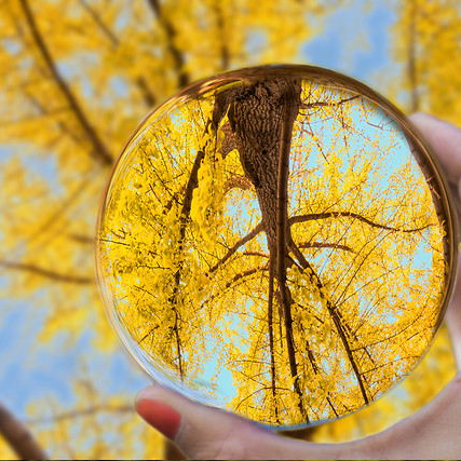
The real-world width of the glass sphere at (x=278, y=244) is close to 80mm.
